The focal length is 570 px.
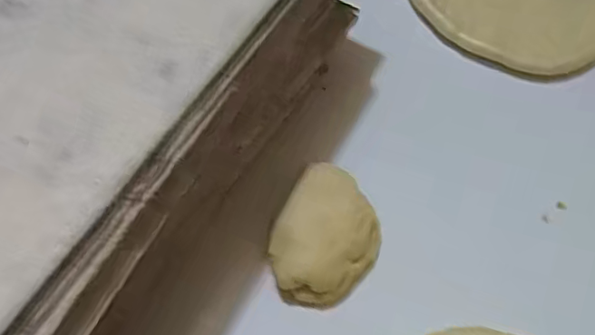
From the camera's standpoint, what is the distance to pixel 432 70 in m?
0.815

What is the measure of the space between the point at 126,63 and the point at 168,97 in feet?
0.141

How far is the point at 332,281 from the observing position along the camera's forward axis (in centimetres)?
55.4

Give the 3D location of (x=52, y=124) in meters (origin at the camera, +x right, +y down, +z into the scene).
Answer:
(-0.163, -0.028, 0.369)

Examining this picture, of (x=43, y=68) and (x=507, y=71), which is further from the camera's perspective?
(x=507, y=71)

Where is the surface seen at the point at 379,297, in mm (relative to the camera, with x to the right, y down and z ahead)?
(110, 175, 797)

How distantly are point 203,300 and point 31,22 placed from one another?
353mm

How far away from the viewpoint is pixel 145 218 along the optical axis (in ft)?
1.224

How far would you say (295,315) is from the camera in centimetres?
75.4

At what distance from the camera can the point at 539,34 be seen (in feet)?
2.490

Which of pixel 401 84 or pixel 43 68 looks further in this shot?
pixel 401 84

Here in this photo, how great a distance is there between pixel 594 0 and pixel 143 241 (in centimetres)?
70.3

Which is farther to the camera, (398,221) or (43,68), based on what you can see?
(398,221)

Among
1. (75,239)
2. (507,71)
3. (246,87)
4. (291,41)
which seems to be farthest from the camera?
(507,71)

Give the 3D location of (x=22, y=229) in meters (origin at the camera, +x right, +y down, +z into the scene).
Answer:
(-0.164, 0.037, 0.334)

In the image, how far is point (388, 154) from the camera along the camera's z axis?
0.813 meters

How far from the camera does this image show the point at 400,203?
813 millimetres

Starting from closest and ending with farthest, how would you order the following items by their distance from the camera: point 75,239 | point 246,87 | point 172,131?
1. point 75,239
2. point 172,131
3. point 246,87

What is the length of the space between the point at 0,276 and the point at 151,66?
164 millimetres

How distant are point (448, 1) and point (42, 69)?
558mm

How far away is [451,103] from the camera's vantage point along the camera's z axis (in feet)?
2.674

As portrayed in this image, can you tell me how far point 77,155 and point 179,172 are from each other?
0.069 metres

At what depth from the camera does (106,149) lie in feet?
1.183
